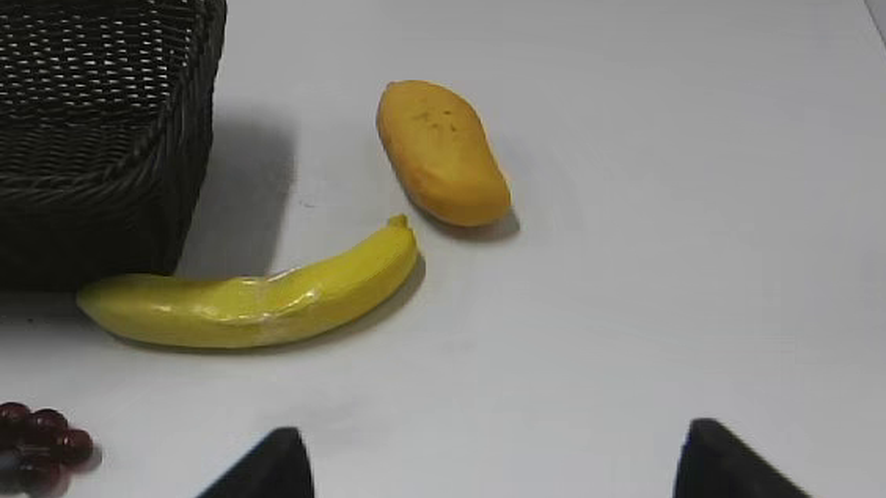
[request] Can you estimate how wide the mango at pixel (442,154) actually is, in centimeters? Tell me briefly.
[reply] The mango at pixel (442,154) measures 5.8 centimeters across.
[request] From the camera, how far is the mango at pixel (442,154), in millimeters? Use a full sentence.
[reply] The estimated depth of the mango at pixel (442,154) from the camera is 441 millimeters.
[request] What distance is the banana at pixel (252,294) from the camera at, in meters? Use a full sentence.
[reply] The camera sees the banana at pixel (252,294) at a depth of 0.389 meters.
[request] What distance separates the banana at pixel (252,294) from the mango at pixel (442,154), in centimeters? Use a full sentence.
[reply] The 3D distance between the banana at pixel (252,294) and the mango at pixel (442,154) comes to 13.3 centimeters.
